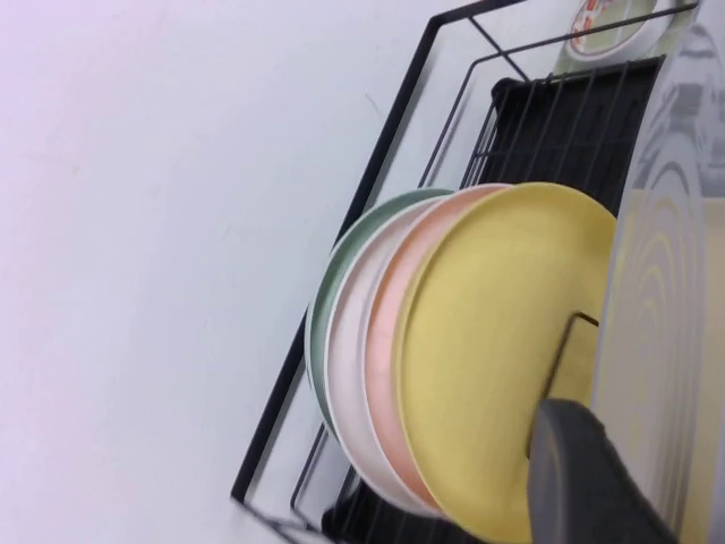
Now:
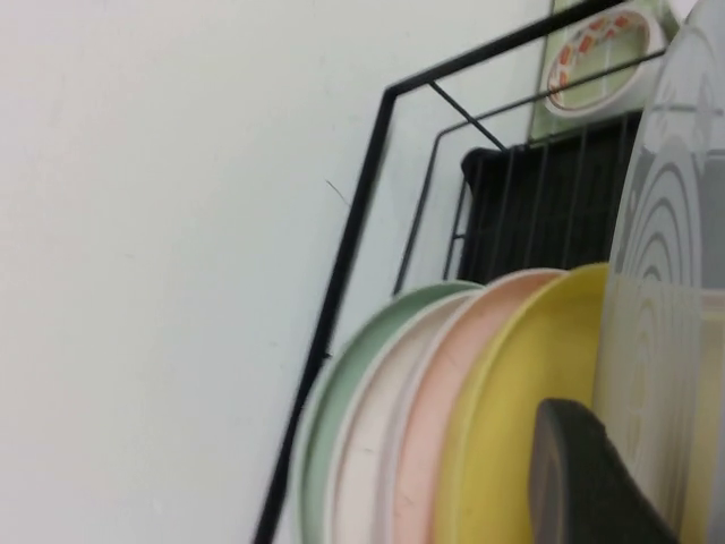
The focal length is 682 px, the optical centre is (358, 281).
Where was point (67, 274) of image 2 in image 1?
[161, 153]
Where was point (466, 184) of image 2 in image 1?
[492, 109]
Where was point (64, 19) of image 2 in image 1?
out of view
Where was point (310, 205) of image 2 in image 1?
[353, 116]
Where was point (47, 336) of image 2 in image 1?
[144, 197]
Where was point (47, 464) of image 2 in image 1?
[138, 288]
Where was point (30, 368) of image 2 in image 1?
[131, 219]
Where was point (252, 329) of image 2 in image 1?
[295, 211]
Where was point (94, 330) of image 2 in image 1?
[177, 197]
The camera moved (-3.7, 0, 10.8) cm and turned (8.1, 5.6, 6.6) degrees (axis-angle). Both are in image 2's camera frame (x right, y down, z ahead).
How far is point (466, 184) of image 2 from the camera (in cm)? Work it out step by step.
Same point in image 1: (492, 109)
Lens distortion: small
With the camera's turn undone = (492, 109) rotated by (-8.1, -5.6, -6.6) degrees = (407, 200)
Disparity in x = 407 - 466 = -59 px
Pixels from centre = 407 - 358 = 49 px
Depth = (focal length * move right - pixels from centre * move ahead) / disparity = (682 * (-3.7) - 49 * 10.8) / (-59) = (-2523.4 - 529.2) / (-59) = -3052.6 / (-59) = 51.7 cm
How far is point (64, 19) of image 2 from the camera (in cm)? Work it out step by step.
Same point in image 1: out of view, so can't triangulate
Depth ~ 35.5 cm
